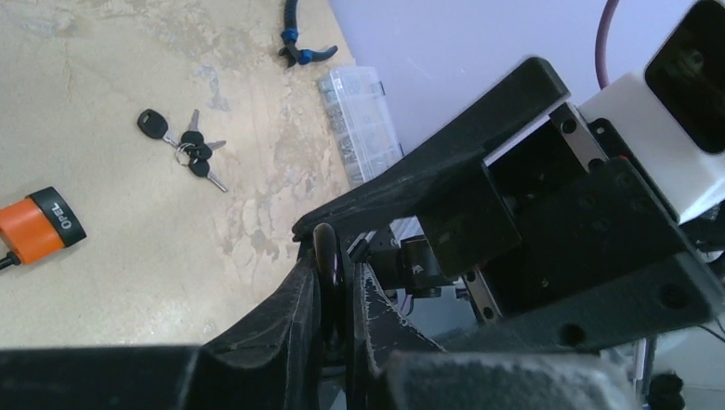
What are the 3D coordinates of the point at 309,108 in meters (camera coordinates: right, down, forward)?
(-0.082, -0.147, 0.609)

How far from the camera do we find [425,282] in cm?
50.8

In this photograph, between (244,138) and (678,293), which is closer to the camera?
(678,293)

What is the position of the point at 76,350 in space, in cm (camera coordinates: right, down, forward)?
(-2.4, 1.2, 3.3)

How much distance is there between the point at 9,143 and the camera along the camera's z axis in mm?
295

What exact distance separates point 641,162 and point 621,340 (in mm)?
65

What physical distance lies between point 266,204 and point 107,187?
185mm

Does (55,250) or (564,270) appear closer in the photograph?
(564,270)

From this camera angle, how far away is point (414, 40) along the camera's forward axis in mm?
731

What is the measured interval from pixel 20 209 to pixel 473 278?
308 mm

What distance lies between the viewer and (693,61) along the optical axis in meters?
0.132

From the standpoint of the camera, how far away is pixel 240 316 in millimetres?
439

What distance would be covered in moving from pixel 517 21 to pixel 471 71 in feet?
0.346

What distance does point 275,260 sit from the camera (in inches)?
19.60

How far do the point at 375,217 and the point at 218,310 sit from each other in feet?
1.016

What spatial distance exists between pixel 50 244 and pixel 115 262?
6.0cm

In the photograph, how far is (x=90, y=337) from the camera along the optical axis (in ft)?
1.040

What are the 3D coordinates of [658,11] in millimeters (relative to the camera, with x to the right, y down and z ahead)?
(419, -274, 559)

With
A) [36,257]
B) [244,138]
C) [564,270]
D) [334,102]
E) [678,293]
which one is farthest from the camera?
[334,102]

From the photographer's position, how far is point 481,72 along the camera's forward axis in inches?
27.82

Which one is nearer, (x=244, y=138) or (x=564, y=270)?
(x=564, y=270)

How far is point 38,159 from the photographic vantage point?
308 millimetres

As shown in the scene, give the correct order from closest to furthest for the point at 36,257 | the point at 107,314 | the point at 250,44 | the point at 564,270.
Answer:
1. the point at 564,270
2. the point at 36,257
3. the point at 107,314
4. the point at 250,44
